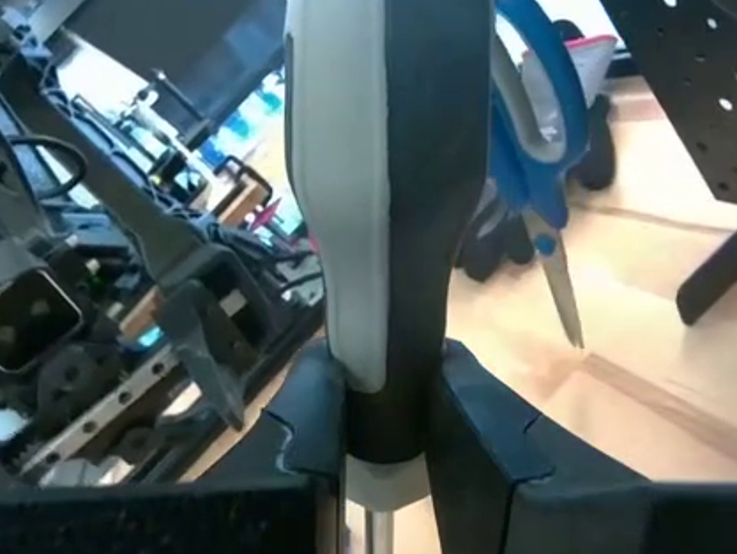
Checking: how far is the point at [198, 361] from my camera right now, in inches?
9.9

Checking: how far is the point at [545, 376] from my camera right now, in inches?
12.8

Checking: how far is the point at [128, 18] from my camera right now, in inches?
140.3

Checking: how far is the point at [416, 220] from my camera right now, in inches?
3.2

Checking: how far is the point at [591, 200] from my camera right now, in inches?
15.9

